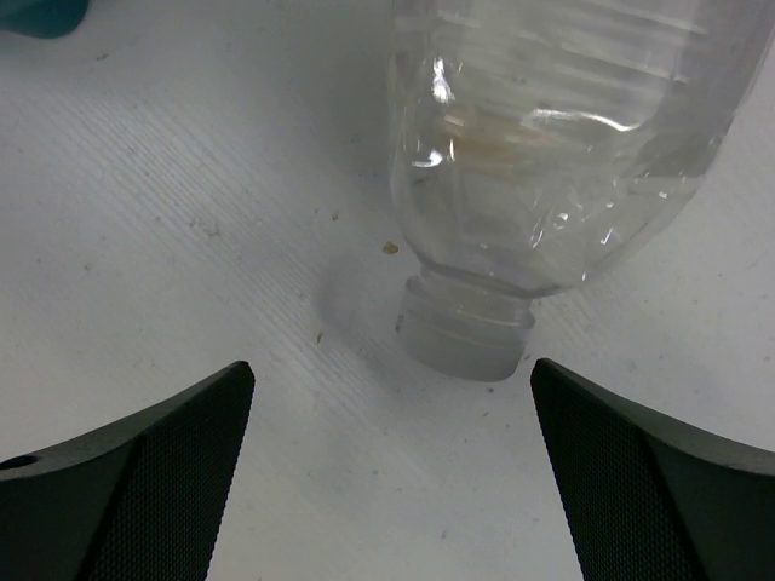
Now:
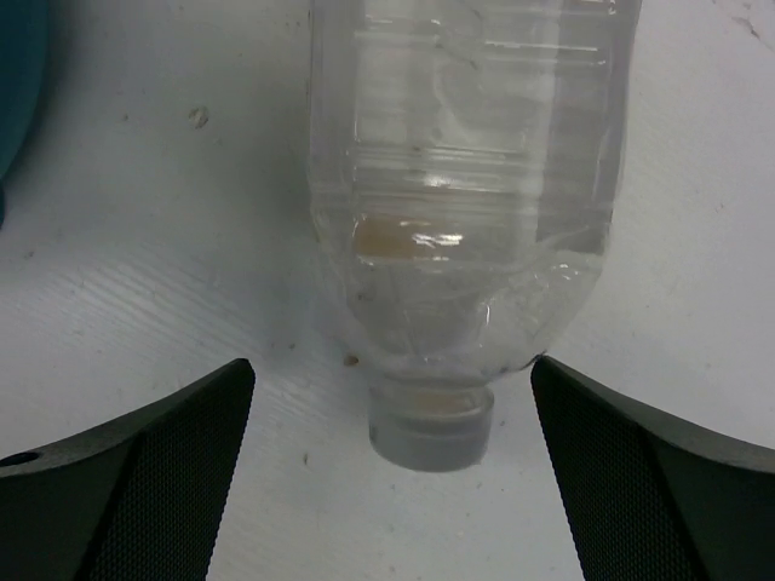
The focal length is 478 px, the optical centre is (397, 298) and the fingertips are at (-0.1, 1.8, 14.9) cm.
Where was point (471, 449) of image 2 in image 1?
[501, 364]
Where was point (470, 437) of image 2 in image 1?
[502, 350]
